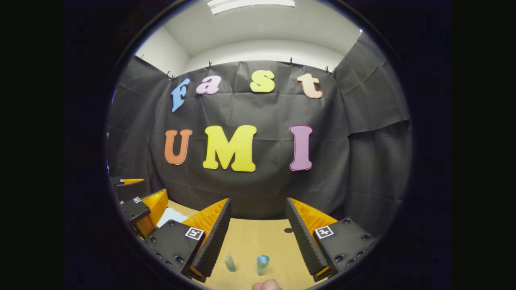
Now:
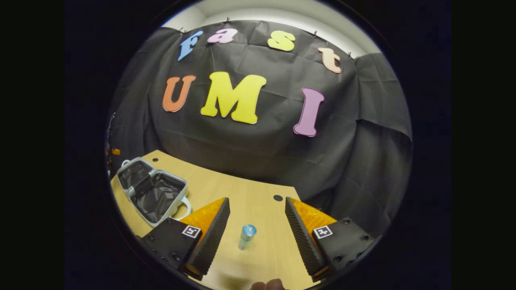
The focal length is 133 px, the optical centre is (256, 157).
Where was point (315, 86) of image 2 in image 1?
[301, 121]
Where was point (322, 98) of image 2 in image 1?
[310, 130]
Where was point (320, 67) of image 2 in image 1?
[302, 98]
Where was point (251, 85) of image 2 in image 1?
[244, 136]
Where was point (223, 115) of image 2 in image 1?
[224, 167]
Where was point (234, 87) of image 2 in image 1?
[228, 140]
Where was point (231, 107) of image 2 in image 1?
[230, 159]
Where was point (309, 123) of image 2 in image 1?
[303, 158]
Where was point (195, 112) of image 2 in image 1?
[198, 166]
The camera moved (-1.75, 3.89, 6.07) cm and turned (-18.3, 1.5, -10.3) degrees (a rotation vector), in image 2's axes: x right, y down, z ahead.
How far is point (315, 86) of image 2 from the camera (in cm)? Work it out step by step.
In image 1: (301, 121)
Lens distortion: too large to triangulate
Depth ≈ 61.9 cm
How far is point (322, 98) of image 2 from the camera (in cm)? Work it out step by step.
In image 1: (310, 130)
Lens distortion: too large to triangulate
Depth ≈ 63.7 cm
